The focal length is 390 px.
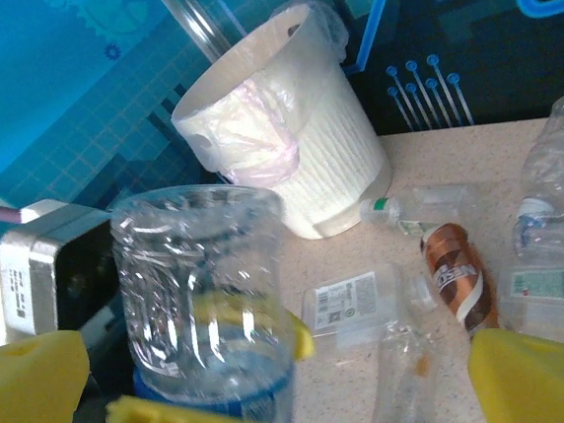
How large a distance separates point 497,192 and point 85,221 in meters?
0.513

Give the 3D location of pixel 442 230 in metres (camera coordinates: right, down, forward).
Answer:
(0.183, 0.021, 0.445)

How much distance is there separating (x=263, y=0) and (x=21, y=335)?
0.680 meters

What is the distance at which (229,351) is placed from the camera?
0.140m

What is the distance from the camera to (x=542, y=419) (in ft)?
0.236

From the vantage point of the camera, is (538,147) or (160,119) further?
(160,119)

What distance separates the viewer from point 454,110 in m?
0.640

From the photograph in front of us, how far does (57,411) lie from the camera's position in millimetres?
81

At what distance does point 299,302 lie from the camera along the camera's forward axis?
0.595 metres

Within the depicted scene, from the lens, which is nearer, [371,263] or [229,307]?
[229,307]

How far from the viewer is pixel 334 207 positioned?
608mm

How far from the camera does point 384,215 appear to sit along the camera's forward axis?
55.7 centimetres

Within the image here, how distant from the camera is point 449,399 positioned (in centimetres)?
38.5

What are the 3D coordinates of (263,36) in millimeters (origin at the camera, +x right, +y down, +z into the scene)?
(-32, -302, 660)

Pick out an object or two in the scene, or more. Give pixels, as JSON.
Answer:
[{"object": "clear bottle", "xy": [200, 291]}]

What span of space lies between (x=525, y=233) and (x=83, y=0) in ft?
2.531

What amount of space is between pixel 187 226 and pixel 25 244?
0.193 ft
